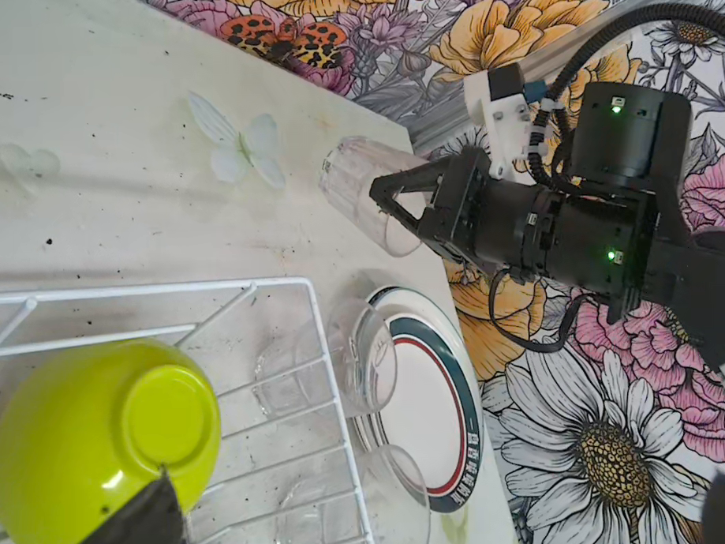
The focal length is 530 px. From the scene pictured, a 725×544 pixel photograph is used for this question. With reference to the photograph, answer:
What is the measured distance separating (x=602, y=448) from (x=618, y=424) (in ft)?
0.127

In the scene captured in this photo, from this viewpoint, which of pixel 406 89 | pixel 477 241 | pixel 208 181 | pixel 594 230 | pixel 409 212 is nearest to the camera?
pixel 594 230

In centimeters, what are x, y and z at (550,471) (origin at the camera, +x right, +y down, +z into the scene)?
(26.5, 25.7, 74.1)

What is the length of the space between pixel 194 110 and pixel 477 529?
0.515m

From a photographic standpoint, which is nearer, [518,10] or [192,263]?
[192,263]

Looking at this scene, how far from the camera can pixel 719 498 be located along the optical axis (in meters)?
0.089

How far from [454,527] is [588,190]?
415mm

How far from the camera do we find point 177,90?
48.7cm

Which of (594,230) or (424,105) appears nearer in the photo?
(594,230)

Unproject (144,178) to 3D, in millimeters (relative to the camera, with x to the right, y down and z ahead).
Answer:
(-163, -70, 436)

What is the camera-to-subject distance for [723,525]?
87mm

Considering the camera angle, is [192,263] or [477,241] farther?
[192,263]

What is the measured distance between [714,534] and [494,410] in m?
0.733

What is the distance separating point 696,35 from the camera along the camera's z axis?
61.5 centimetres

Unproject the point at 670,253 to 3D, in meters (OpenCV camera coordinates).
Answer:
(0.174, -0.009, 0.278)

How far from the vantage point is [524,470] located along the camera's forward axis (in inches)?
30.09

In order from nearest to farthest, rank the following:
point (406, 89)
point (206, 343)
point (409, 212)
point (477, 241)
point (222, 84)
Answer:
point (477, 241) → point (409, 212) → point (206, 343) → point (222, 84) → point (406, 89)

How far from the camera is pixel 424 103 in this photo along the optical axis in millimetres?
797

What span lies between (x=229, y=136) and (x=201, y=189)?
0.068m

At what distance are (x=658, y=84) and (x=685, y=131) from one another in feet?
1.472

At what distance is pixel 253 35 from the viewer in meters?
0.583

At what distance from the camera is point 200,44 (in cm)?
52.6

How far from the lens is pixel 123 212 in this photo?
41.6cm
